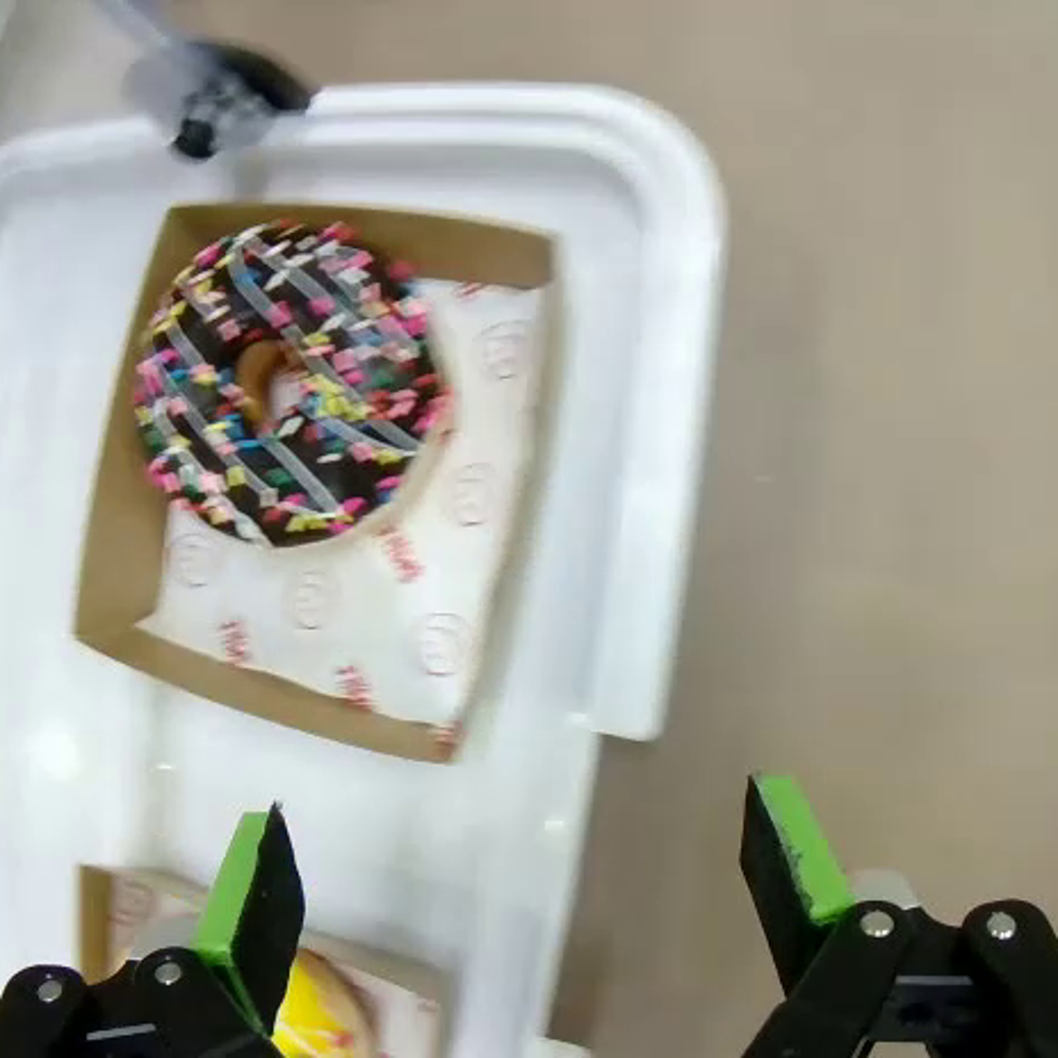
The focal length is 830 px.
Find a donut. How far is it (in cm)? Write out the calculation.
Position in the image: (288, 381)
Edge pixels: (196, 511), (378, 254)
Size in pixels = sqrt((378 - 196)**2 + (511 - 254)**2) = 315 px
Actual size ~ 8.7 cm
Depth = focal length * actual size / size in pixels = 830 * 8.7 / 315 = 22.9 cm
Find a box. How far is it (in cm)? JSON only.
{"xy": [445, 249], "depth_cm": 22.6}
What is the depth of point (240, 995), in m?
0.097
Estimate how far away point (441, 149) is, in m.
0.227
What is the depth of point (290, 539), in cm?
22.2
